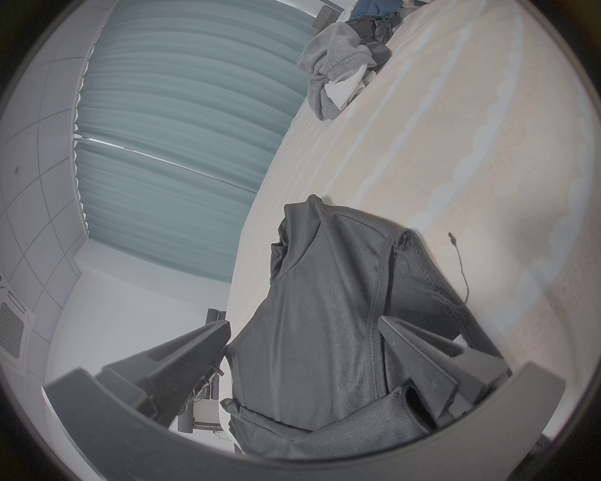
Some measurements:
Query: At what distance from the camera does point <403, 279> appear? Answer in cm. Number only.
Result: 9.9
Query: Distance of point <204, 157> from the lens? Answer in cm. Number only.
Result: 127.3
Query: Checking: how far is point <256, 100> from my camera right now? Answer in cm. Number only.
Result: 105.5
Query: is point <335, 215> closer than 8 cm to the camera
Result: Nope
Query: Work out how far point <197, 189> is from the camera's viewpoint. Answer in cm. Number only.
Result: 144.9
Query: quick check: point <272, 331> or point <172, 240> closer to cam?
Result: point <272, 331>
